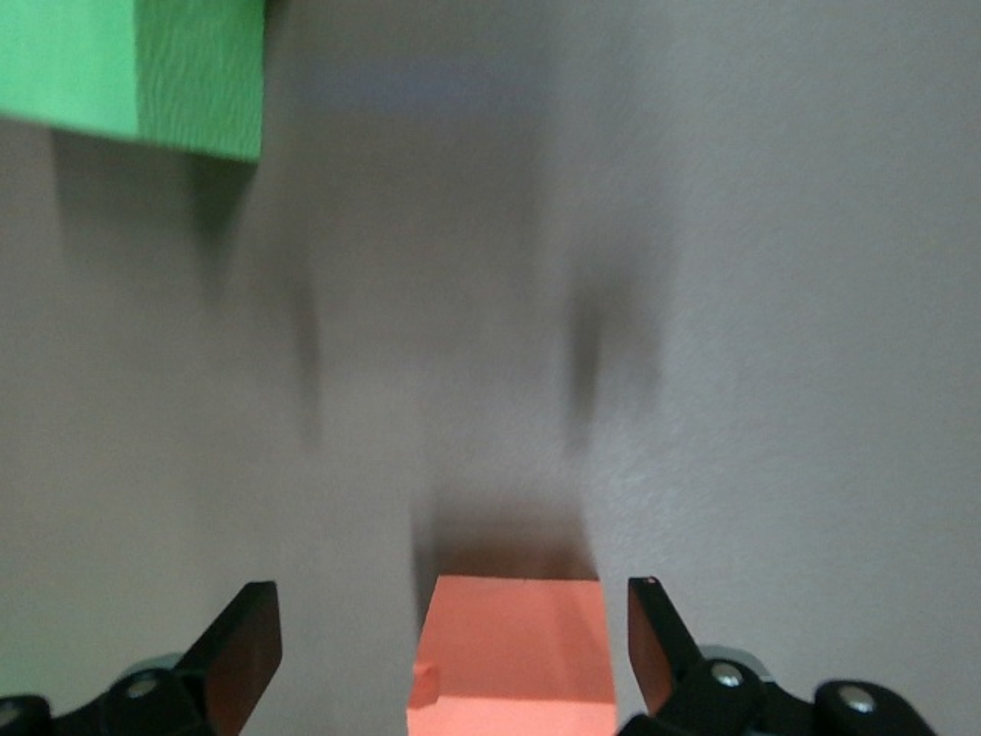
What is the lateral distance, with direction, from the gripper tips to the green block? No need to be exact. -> Left: 7 cm.
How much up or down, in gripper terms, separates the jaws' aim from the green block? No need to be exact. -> Up: 13 cm.
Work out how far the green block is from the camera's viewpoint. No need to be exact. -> 15 cm.
